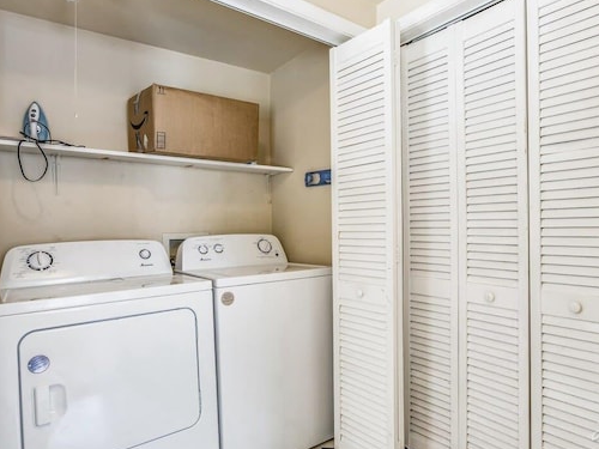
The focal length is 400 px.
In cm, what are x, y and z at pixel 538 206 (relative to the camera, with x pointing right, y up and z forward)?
(91, 7, 144)

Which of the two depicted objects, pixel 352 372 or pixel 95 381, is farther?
pixel 352 372

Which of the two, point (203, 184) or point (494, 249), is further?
point (203, 184)

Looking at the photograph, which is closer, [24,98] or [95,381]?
[95,381]

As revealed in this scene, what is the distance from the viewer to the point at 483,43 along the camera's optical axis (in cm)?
162

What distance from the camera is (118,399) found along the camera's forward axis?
154 cm

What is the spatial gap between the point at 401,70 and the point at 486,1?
1.55 feet

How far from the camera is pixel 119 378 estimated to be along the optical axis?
1.54 m

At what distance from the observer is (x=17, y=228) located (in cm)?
209

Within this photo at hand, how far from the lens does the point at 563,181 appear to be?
1.38m

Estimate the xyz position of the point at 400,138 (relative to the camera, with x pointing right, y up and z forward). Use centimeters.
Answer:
(46, 39, 177)

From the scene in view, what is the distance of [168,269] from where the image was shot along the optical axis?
7.07 feet

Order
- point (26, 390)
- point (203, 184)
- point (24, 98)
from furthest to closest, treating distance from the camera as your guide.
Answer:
point (203, 184)
point (24, 98)
point (26, 390)

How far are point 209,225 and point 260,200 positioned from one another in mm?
437

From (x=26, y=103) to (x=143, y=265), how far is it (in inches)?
40.5

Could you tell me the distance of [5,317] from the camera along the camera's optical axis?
4.47 ft

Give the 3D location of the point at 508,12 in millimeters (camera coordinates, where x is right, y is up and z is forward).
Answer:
(832, 842, 1531)

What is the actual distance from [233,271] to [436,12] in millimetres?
1565

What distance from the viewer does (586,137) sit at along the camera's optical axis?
131 cm

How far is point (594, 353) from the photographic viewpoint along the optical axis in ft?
4.25

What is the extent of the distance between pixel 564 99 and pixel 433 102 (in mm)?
568

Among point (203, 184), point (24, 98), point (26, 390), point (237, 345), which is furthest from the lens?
point (203, 184)

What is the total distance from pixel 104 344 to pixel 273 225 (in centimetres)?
157
